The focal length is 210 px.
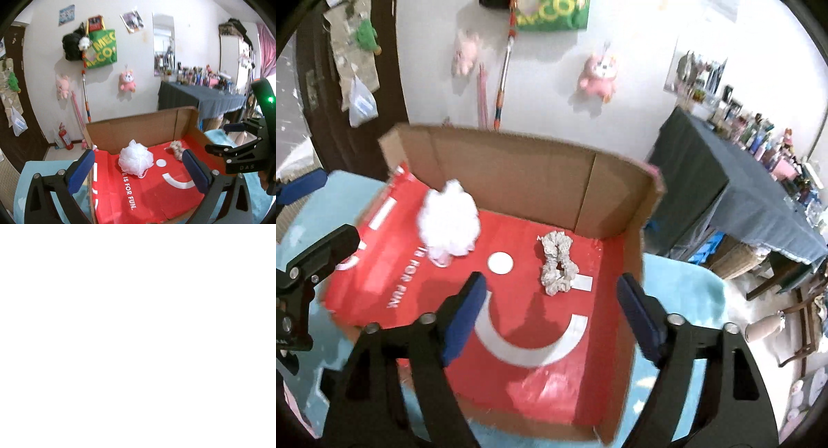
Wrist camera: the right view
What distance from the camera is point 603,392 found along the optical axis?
15.6 cm

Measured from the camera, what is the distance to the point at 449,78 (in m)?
1.024

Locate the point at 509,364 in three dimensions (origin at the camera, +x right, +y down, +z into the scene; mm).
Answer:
(-44, 156, 187)

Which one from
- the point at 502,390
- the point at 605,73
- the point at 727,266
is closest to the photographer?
the point at 502,390

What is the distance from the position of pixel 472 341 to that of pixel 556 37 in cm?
118.9

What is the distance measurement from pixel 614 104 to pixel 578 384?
1166 mm

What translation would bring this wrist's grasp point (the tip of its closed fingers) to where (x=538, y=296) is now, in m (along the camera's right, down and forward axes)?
(-0.015, 0.055, 0.115)

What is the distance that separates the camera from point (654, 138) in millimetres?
1049

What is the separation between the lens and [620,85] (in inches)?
34.88

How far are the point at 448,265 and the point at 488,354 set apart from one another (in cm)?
12.5

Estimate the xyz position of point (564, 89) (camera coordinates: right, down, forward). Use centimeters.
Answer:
(7.6, -69.3, 98.3)

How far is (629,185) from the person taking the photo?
22.3cm

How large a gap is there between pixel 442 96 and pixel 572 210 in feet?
4.640

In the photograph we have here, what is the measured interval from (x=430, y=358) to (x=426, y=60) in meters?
1.605

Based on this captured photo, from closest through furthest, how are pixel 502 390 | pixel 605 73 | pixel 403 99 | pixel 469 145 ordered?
pixel 502 390
pixel 469 145
pixel 605 73
pixel 403 99

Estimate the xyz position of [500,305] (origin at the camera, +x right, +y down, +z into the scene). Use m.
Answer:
(-0.058, 0.100, 0.230)

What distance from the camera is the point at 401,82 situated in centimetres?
104.8

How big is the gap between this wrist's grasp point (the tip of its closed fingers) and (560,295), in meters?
0.131

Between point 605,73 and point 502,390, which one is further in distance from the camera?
point 605,73

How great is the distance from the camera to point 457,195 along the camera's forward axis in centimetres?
24.0

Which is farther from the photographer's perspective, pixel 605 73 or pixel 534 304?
pixel 605 73

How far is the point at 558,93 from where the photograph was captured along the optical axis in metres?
1.008

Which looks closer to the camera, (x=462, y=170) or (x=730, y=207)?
(x=462, y=170)

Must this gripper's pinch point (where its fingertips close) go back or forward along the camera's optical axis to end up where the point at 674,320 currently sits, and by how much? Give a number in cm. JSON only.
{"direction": "back", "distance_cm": 6.4}

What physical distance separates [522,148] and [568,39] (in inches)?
38.50

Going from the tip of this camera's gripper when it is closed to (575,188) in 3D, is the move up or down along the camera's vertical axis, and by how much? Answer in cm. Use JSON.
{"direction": "up", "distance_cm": 7.4}

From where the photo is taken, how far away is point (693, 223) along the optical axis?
58.3 centimetres
